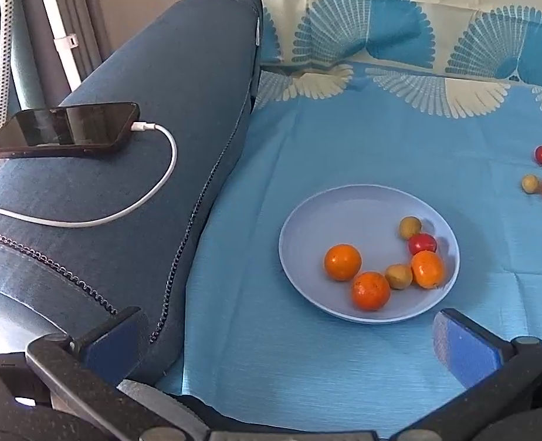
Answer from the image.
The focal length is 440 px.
What's the distance to point [320, 141] from the camera position? I need it in centimeters. Answer in JSON.

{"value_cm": 62.5}

Which is closest to the camera between point [463, 330] and point [436, 9]? Answer in JSON.

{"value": "point [463, 330]"}

What's nearer the camera in this picture, point [67, 362] or point [293, 126]? Answer in JSON.

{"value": "point [67, 362]"}

